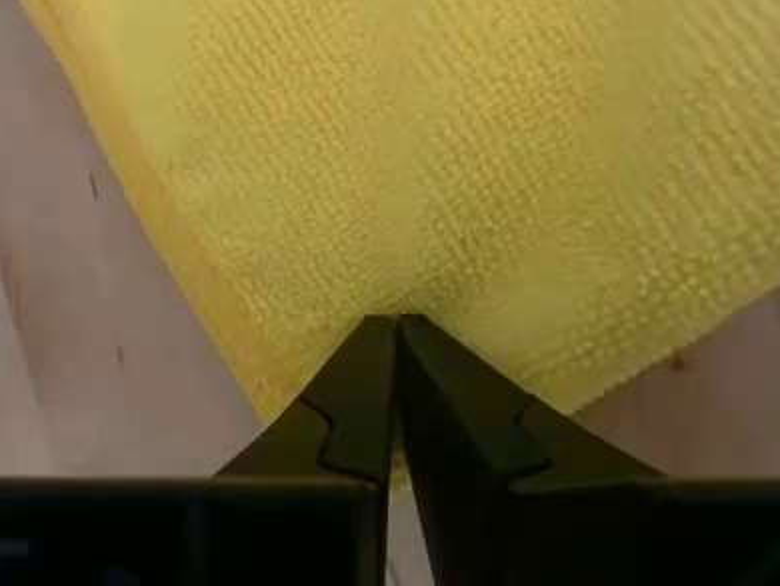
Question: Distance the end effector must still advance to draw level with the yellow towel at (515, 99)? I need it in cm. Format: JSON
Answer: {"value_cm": 0.7}

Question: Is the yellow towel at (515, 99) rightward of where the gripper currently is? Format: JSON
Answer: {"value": true}

